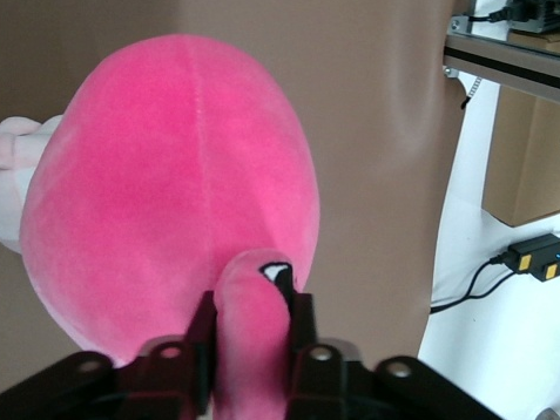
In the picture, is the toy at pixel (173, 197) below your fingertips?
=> no
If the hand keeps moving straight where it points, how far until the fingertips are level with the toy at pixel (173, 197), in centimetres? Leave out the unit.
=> 1.5
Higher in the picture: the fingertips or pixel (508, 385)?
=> the fingertips
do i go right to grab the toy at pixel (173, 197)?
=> no
